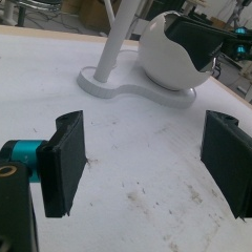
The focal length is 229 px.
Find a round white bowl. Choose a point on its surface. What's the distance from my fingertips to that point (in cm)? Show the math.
Where the fingertips would meet: pixel (143, 141), depth ≈ 11.4 cm
Round white bowl: pixel (164, 67), depth ≈ 34.8 cm
Forward = object depth − fingertip depth = 34.8 − 11.4 = 23.4 cm
Right of the fingertips ≈ 5.2 cm
Down from the fingertips ≈ -9.7 cm
Total distance = √(forward² + right² + down²) = √(23.4² + 5.2² + (-9.7)²) = 25.9 cm
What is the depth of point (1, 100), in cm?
22.6
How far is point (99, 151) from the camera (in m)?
0.228
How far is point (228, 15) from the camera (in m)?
4.007
